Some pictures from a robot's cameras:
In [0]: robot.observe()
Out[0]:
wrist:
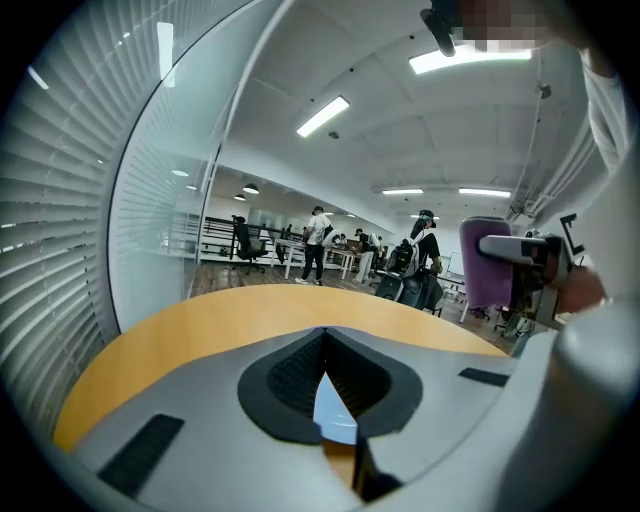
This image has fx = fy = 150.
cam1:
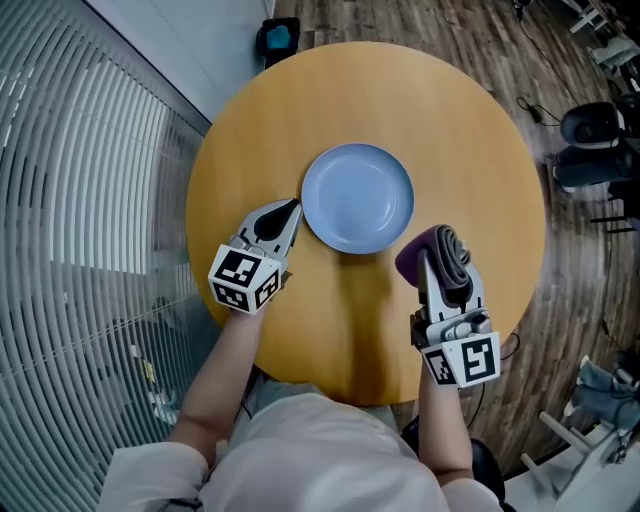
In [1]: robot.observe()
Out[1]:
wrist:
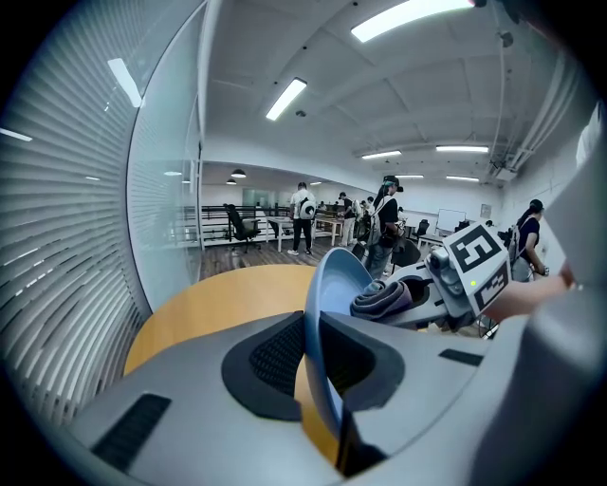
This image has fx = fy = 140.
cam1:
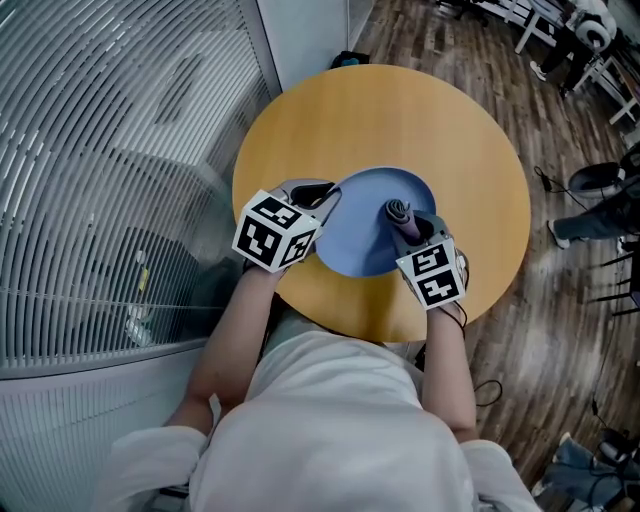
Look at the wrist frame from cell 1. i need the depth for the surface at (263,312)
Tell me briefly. The depth is 0.48 m.
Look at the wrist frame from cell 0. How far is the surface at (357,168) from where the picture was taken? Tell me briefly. I'd estimate 4.53 m.
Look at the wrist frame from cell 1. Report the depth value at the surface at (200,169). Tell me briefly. The depth is 2.51 m.
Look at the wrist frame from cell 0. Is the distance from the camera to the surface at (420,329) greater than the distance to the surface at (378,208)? No
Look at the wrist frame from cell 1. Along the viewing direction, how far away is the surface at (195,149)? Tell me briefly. The camera is 1.64 m from the surface at (195,149).
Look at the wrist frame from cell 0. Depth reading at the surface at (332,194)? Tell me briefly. 4.45 m or so.
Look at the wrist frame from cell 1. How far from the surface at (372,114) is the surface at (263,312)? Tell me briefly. Straight line: 4.44 m.
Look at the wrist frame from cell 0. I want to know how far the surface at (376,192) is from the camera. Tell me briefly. Looks like 5.47 m.
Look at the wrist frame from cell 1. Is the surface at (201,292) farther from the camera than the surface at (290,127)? No
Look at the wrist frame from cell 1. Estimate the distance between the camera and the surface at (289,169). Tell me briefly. Approximately 3.85 m.
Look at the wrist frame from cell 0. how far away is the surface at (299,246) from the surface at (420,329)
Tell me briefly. That's roughly 2.71 m.
